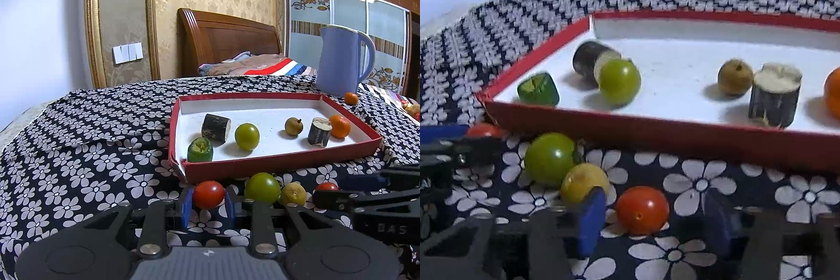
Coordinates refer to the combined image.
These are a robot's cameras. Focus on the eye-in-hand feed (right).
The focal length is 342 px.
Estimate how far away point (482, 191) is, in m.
0.200
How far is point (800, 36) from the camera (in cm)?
32.0
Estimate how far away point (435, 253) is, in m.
0.066
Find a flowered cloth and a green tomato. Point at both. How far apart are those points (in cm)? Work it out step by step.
Flowered cloth: pixel (824, 201), depth ≈ 16.7 cm
Green tomato: pixel (550, 159), depth ≈ 19.4 cm
Offset across the image ≈ 15.7 cm
Depth offset = 19.4 - 16.7 = 2.7 cm
Distance = sqrt(offset across the image^2 + depth offset^2) = sqrt(15.7^2 + 2.7^2) = 15.9 cm
